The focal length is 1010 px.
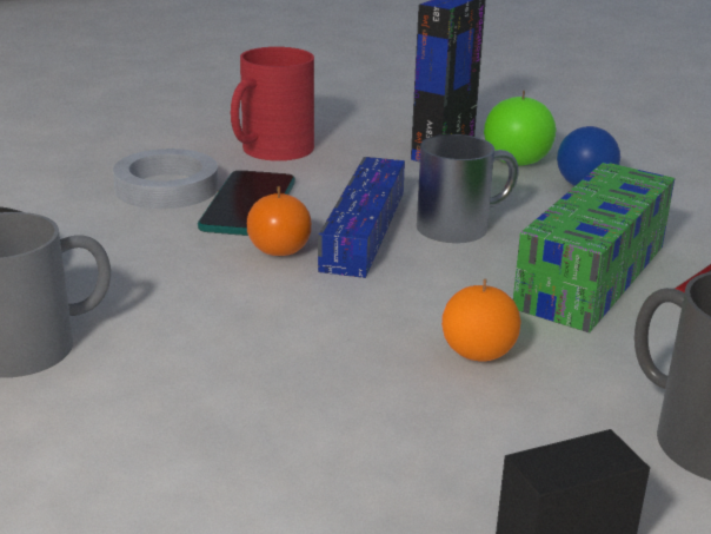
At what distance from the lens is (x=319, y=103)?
1.341m

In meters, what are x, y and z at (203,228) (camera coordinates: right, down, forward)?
(-0.148, -0.038, 0.978)

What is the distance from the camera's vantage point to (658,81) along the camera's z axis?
57.76 inches

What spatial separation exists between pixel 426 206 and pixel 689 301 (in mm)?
367

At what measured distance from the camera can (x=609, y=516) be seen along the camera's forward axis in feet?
1.883

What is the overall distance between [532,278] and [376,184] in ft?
0.737

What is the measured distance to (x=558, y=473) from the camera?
22.08 inches

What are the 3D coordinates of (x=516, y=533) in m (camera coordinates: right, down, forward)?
(0.093, 0.153, 0.577)

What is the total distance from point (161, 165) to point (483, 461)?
57.4 cm

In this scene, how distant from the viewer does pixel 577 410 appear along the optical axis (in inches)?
28.68

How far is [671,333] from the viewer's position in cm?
83.0

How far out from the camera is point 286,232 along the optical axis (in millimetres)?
907

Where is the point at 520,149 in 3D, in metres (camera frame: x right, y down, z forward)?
(0.184, -0.131, 1.118)

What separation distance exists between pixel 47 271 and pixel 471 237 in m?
0.413

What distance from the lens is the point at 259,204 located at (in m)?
0.918

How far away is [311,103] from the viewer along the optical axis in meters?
1.149
